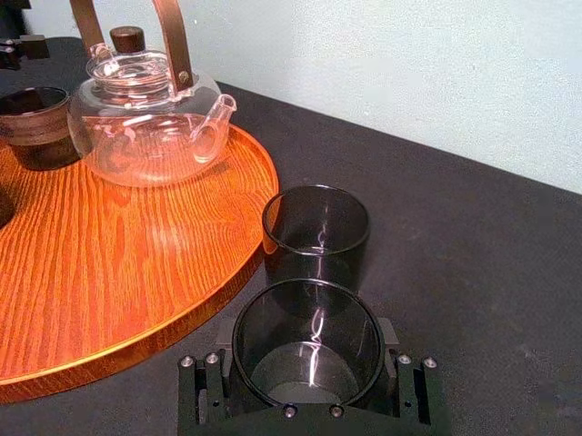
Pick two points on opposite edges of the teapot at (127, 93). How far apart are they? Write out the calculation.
True span ~ 12.5 cm
Edges: (75, 93), (220, 93)
Apparent span = 220 - 75 = 145 px
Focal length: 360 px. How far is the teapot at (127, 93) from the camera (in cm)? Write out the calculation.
Distance = focal length * true span / apparent span = 360 * 12.5 / 145 = 31.0 cm
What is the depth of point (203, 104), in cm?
30.6
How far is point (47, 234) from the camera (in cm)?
28.3
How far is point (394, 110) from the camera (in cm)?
40.8
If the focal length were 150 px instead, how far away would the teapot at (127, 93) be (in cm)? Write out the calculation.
Distance = focal length * true span / apparent span = 150 * 12.5 / 145 = 12.9 cm
